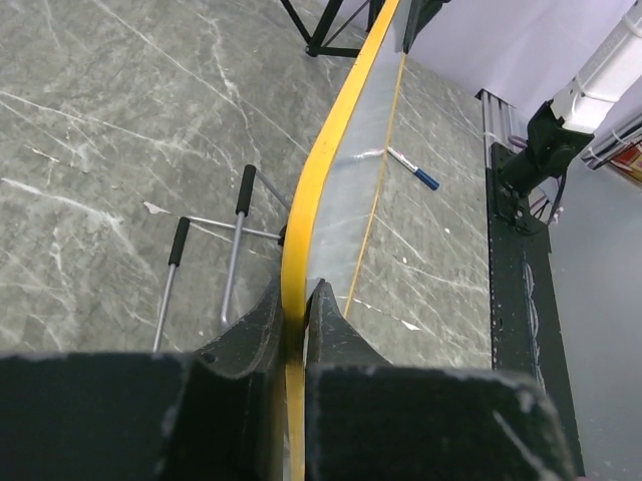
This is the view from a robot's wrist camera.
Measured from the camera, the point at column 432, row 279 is 0.496 meters away.
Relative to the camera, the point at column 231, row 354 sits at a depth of 0.080 meters.
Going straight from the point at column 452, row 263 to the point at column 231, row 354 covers 0.488 meters.
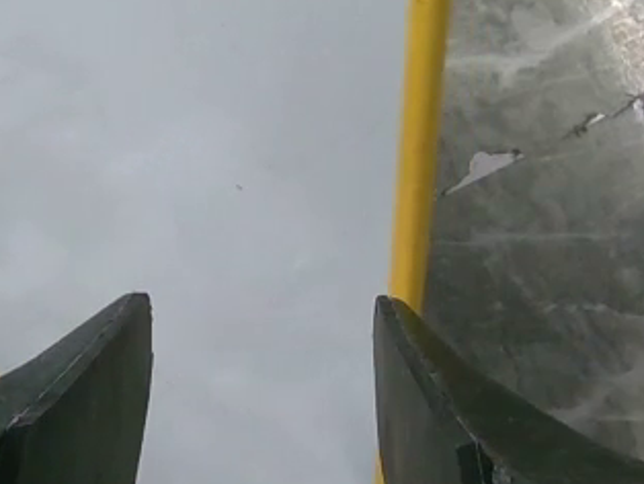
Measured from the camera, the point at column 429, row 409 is 0.095 meters away.
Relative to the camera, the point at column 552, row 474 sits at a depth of 0.075 meters.
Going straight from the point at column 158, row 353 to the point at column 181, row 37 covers 0.110 meters.
